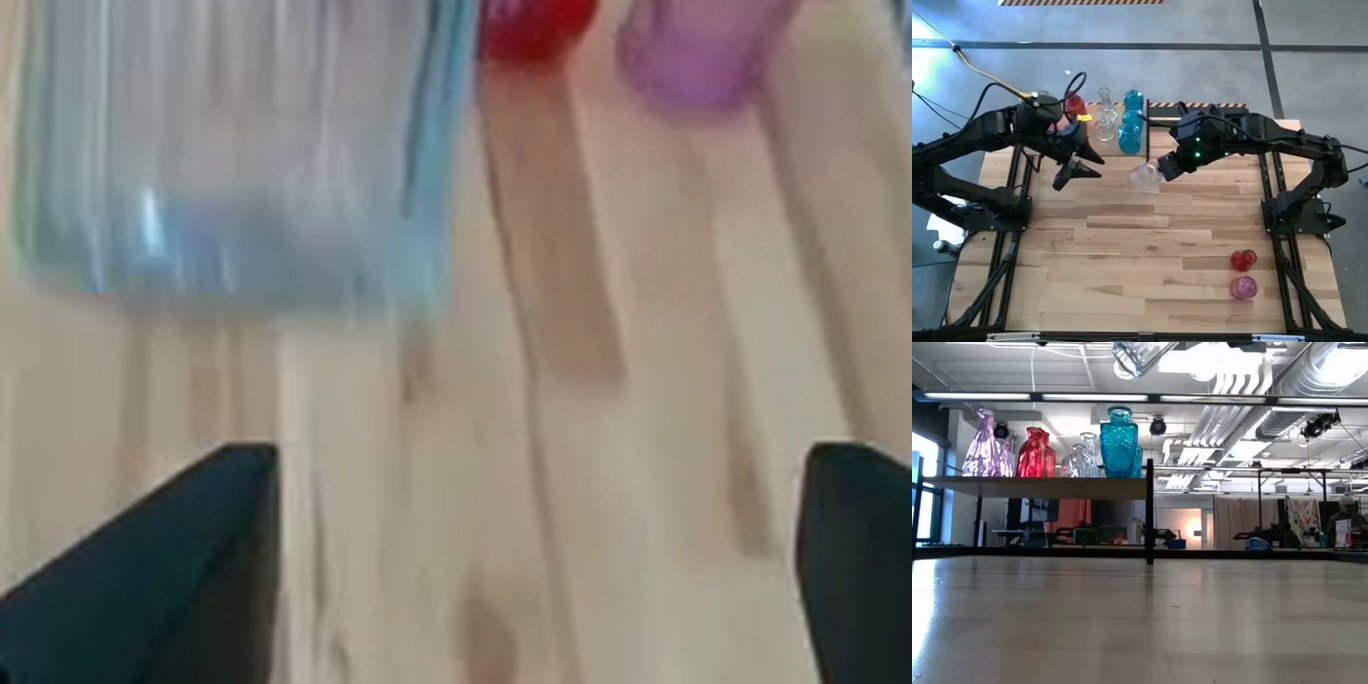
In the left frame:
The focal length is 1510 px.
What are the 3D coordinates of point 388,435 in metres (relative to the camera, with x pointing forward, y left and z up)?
(0.528, 0.024, -0.032)

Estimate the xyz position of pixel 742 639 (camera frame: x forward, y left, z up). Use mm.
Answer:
(522, -97, -100)

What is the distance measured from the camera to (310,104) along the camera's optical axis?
0.18 meters

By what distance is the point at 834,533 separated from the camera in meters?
0.10

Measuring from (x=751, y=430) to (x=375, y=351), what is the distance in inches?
5.75

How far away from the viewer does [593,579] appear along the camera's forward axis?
520mm

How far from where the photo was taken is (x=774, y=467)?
1.857 feet

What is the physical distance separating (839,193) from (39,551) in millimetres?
374

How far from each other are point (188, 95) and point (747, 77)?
500 mm

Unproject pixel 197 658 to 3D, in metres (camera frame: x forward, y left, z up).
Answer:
(0.080, 0.014, -0.017)

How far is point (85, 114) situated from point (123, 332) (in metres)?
0.34

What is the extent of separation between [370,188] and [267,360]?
0.35 m

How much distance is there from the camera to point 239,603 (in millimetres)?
90

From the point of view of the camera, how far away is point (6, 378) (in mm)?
500

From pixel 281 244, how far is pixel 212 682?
4.22 inches

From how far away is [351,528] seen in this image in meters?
0.51

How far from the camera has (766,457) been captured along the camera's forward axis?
0.57 metres

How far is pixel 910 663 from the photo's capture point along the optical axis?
0.09m
